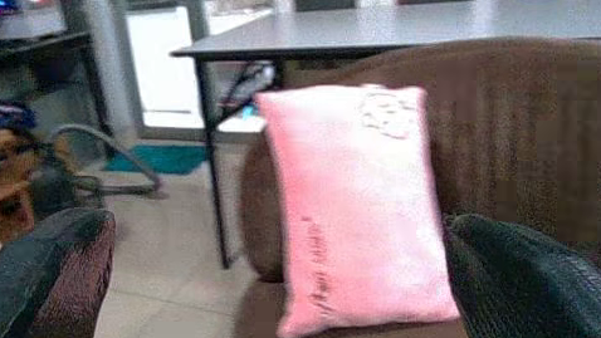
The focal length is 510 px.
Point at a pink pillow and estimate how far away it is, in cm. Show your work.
Location: (356, 206)
Endpoints: (337, 86), (368, 325)
Size in the image = √((368 − 337)² + (325 − 86)²) = 241 px
Physical size ≈ 36.8 cm
Distance from the camera = focal length × physical size ÷ size in the image = 510 × 36.8 ÷ 241 = 77.9 cm
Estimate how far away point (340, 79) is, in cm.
97.3
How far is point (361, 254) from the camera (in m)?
0.72
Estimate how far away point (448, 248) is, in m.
0.10
